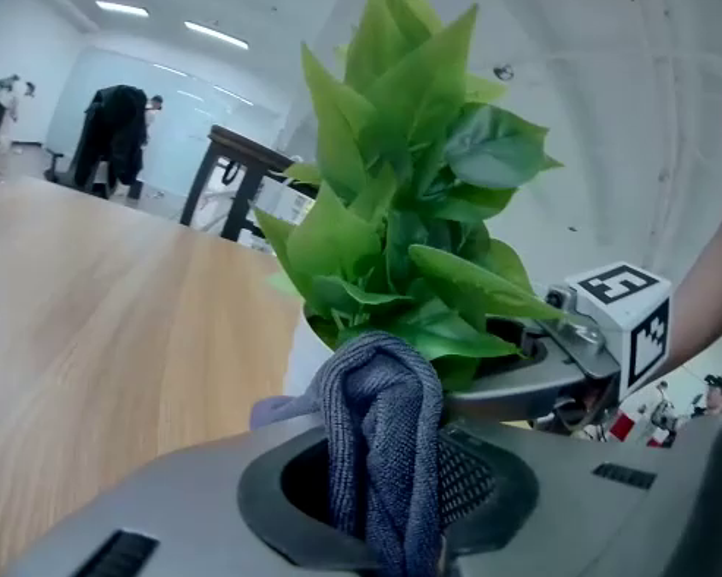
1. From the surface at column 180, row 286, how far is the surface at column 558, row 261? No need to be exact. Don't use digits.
Five thousand nine hundred nineteen millimetres
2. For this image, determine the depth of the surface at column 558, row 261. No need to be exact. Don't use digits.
Three thousand eight hundred seventy-one millimetres
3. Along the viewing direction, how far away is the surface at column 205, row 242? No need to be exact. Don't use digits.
Four hundred forty-eight millimetres
